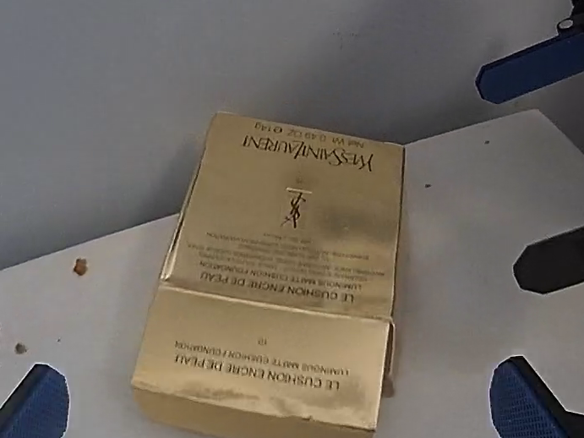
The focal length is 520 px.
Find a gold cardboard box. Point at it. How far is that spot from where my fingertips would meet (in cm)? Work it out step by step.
Where the fingertips would meet: at (272, 362), depth ≈ 13.1 cm
Gold cardboard box: at (270, 333), depth ≈ 15.9 cm
Forward = object depth − fingertip depth = 15.9 − 13.1 = 2.8 cm
Right of the fingertips ≈ 0.0 cm
Down from the fingertips ≈ -0.2 cm
Total distance = √(forward² + right² + down²) = √(2.8² + 0.0² + (-0.2)²) = 2.8 cm
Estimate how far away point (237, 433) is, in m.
0.160
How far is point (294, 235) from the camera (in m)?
0.176
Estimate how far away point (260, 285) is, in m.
0.167
